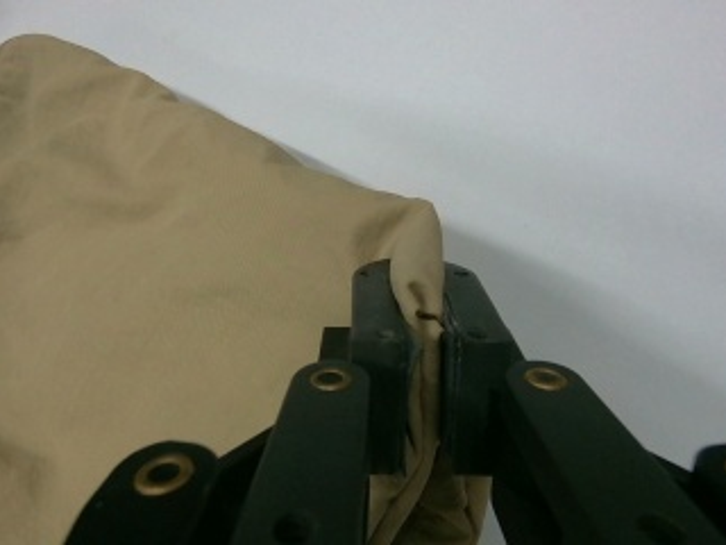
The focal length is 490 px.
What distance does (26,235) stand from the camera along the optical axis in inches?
8.16

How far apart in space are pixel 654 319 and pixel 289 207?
0.123 m

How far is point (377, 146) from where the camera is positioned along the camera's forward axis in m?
0.198

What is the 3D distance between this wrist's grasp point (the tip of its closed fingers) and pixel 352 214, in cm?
5.8

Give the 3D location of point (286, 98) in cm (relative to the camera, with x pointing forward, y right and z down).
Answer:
(21.9, -3.4, -7.7)

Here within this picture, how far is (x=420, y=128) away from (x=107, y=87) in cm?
14.5

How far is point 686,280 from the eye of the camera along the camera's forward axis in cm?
15.2

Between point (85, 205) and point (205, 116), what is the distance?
0.061 metres

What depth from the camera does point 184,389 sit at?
0.533 ft

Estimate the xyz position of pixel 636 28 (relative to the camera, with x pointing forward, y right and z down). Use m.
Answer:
(0.190, 0.107, -0.095)

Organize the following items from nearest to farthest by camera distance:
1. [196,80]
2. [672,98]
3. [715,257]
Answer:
[715,257] < [672,98] < [196,80]

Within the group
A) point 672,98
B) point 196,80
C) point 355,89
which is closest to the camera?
point 672,98

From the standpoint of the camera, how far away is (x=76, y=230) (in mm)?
200

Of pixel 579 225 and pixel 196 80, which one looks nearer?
pixel 579 225

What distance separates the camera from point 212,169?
0.189m

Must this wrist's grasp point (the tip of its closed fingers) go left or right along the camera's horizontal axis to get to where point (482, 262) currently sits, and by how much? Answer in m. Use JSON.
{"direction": "right", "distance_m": 0.031}

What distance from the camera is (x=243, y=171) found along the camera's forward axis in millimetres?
184

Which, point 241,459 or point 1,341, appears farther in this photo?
point 1,341

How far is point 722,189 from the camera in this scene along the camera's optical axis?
6.28 inches

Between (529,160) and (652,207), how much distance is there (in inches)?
1.73

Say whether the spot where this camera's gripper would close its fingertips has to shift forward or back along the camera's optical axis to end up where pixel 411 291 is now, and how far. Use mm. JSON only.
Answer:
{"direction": "back", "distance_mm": 21}

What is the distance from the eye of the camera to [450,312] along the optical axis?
0.278ft

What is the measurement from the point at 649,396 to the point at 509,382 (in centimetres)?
9.9

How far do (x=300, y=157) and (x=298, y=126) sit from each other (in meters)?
0.017

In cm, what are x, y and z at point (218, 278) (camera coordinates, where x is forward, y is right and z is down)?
(17.1, -5.0, 0.2)

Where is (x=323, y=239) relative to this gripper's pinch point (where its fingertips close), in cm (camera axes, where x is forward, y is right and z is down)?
(5.2, -2.3, -1.7)

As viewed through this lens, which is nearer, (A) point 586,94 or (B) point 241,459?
(B) point 241,459
